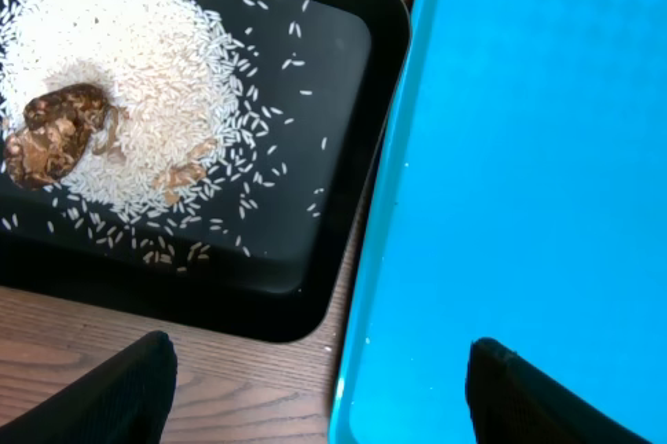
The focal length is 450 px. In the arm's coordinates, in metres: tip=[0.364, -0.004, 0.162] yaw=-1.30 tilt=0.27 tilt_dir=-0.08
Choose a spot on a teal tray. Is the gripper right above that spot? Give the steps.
Teal tray: pixel (564, 237)
Going straight down, the gripper lands at: (295, 198)
Error right in the image ≈ 0.168 m
Error up in the image ≈ -0.026 m
Image right, in the arm's axes = (cos(yaw), sin(yaw)) = (cos(-1.30), sin(-1.30)) = (0.267, -0.964)
Image up, in the arm's axes = (-sin(yaw), cos(yaw)) = (0.964, 0.267)
Move = error right × image right + error up × image up = 0.168 × (0.267, -0.964) + (-0.026) × (0.964, 0.267) = (0.020, -0.169) m
New position = tip + move = (0.364, -0.004) + (0.020, -0.169) = (0.384, -0.173) m
Distance to move = √(0.020² + (-0.169)²) = 0.170 m
Lined up (within 0.02 m)? 0.170 ≥ 0.02, so no
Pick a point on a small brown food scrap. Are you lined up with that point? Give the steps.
Small brown food scrap: pixel (44, 147)
Going straight down, the gripper lands at: (295, 198)
Error right in the image ≈ -0.122 m
Error up in the image ≈ 0.032 m
Image right, in the arm's axes = (cos(yaw), sin(yaw)) = (cos(-1.30), sin(-1.30)) = (0.267, -0.964)
Image up, in the arm's axes = (-sin(yaw), cos(yaw)) = (0.964, 0.267)
Move = error right × image right + error up × image up = -0.122 × (0.267, -0.964) + 0.032 × (0.964, 0.267) = (-0.002, 0.126) m
New position = tip + move = (0.364, -0.004) + (-0.002, 0.126) = (0.362, 0.122) m
Distance to move = √((-0.002)² + 0.126²) = 0.126 m
Lined up (within 0.02 m)? 0.126 ≥ 0.02, so no
